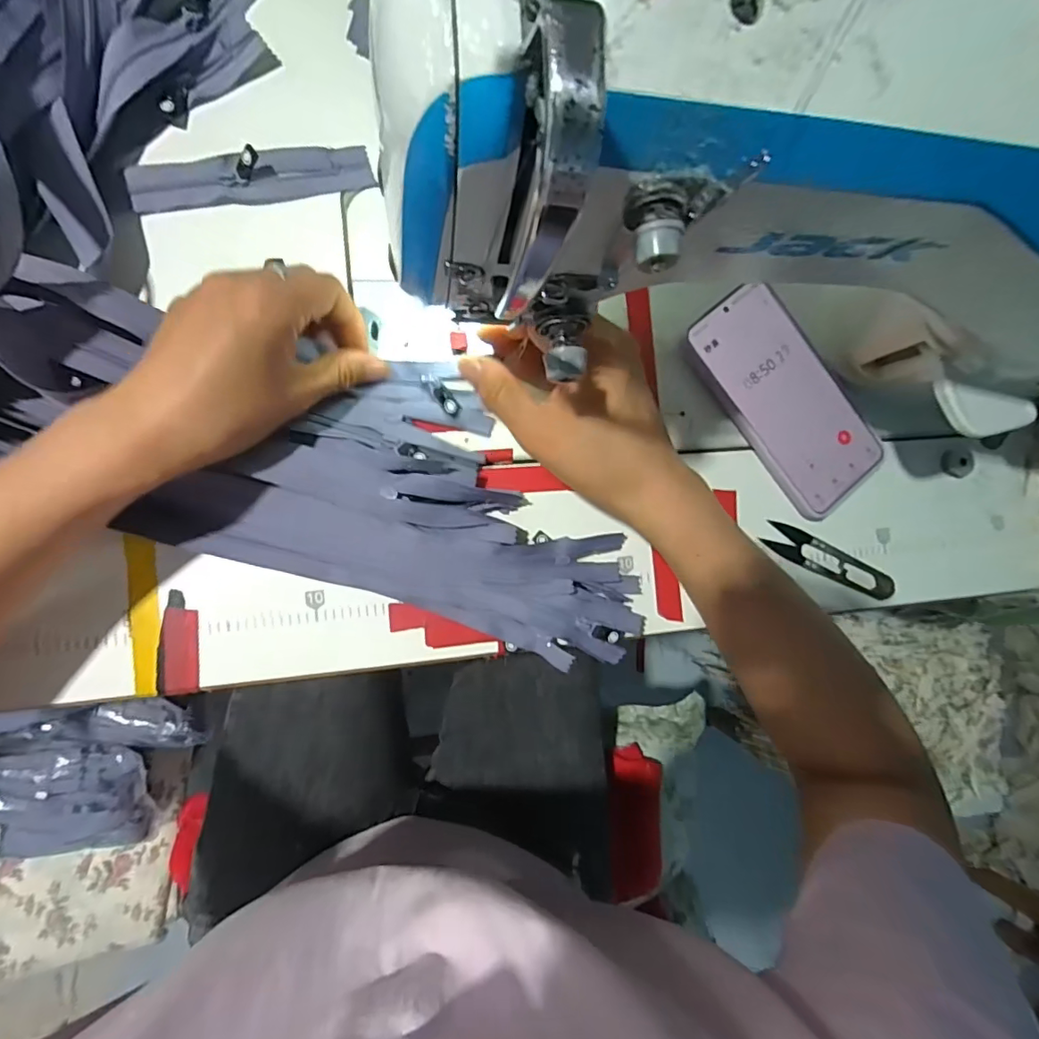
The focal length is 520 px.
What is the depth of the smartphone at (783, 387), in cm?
35.1
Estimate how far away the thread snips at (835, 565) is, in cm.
36.0
